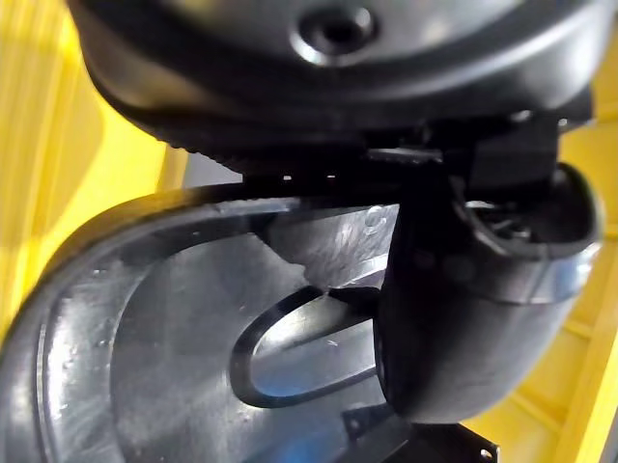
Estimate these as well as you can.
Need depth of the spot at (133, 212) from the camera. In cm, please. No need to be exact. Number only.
7
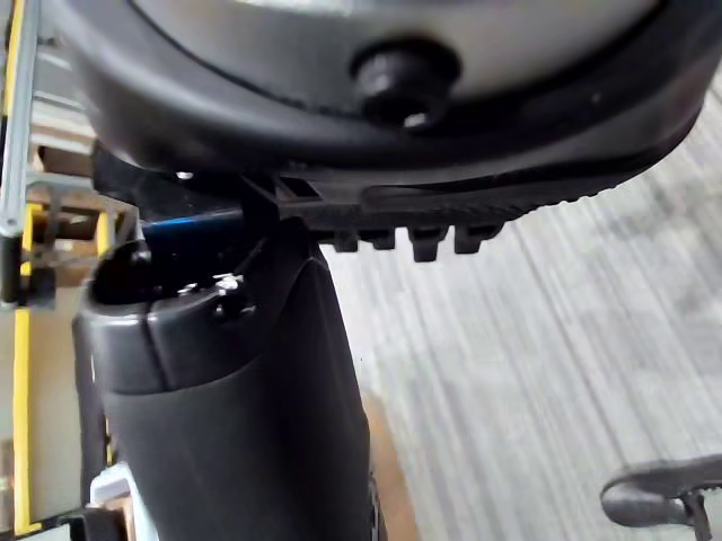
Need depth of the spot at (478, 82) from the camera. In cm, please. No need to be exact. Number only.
5
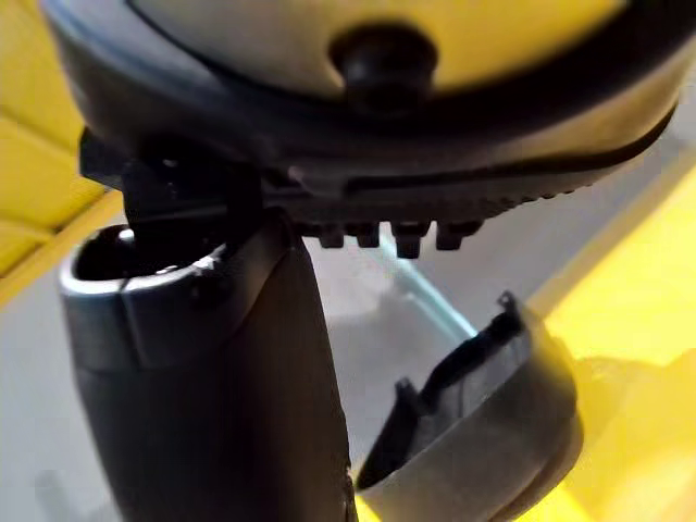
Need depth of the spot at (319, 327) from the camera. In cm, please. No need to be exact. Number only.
8
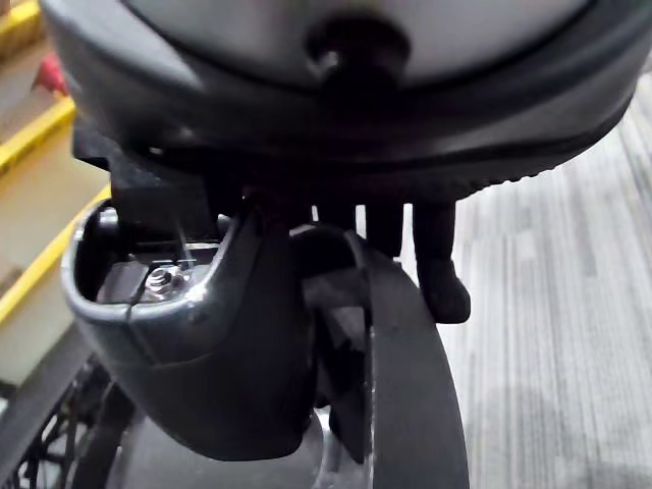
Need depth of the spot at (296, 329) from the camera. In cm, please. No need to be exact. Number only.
8
